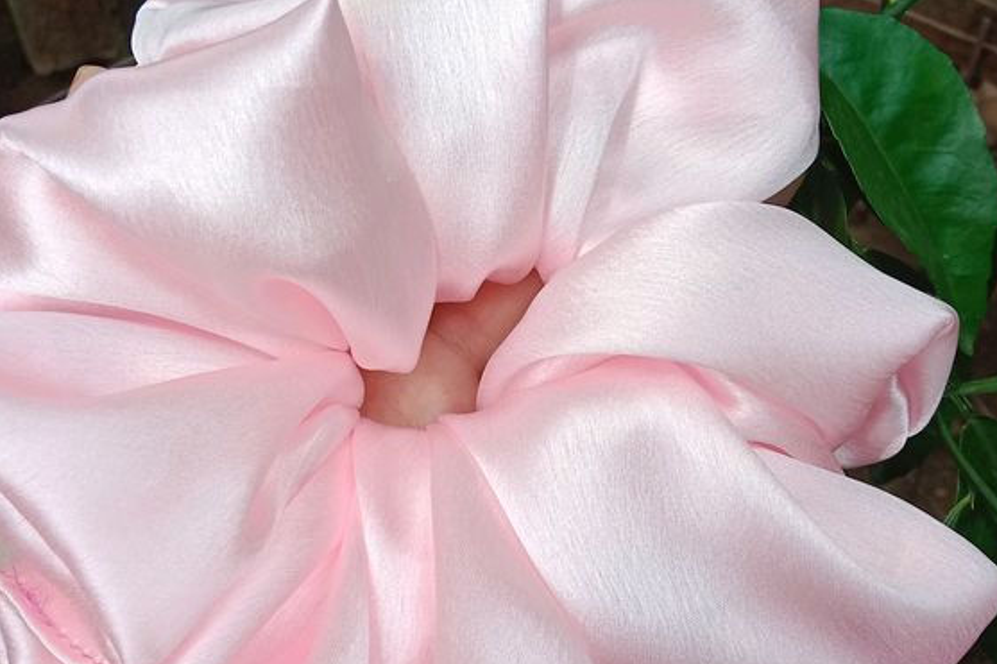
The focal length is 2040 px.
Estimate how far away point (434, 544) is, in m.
0.355
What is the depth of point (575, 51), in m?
0.372
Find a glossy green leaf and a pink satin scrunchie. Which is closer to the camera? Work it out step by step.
Glossy green leaf: at (917, 153), depth ≈ 39.4 cm
Pink satin scrunchie: at (500, 518), depth ≈ 35.5 cm
Depths: 35.5 < 39.4
Closer to the camera: pink satin scrunchie
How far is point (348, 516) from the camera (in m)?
0.364
